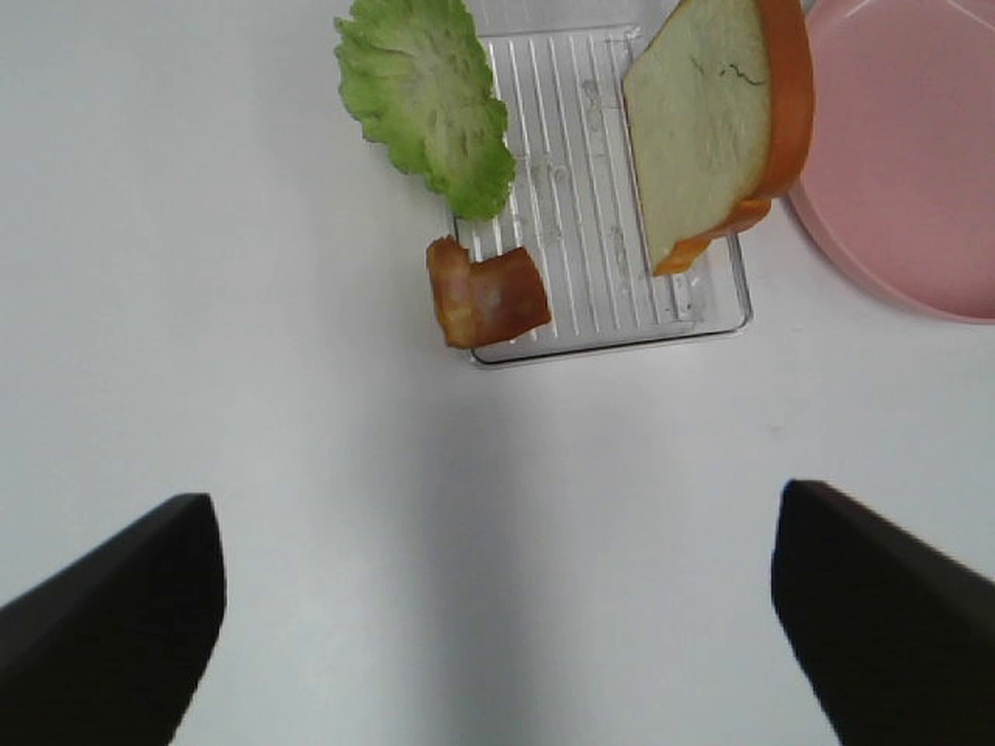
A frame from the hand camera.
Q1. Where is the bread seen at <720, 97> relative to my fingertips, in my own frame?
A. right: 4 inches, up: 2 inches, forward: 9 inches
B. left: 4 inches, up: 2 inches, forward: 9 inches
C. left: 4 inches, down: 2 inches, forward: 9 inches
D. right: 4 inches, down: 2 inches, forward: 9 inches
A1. A. right: 4 inches, up: 2 inches, forward: 9 inches

